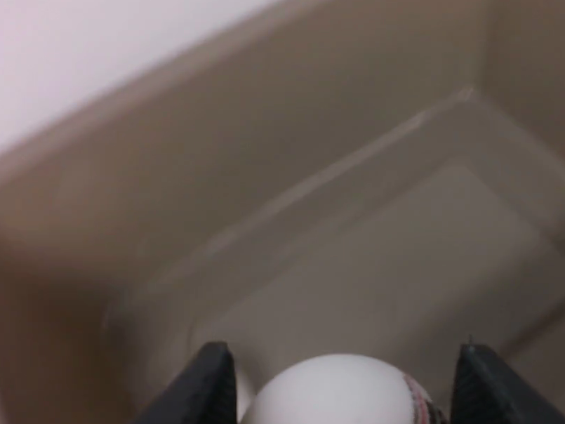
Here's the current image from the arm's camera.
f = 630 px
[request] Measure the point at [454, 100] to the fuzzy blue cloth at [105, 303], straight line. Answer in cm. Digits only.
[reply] not found
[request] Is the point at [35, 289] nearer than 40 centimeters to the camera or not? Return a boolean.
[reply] true
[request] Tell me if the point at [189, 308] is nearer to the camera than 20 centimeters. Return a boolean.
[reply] false
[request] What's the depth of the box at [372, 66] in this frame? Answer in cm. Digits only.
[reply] 34.4
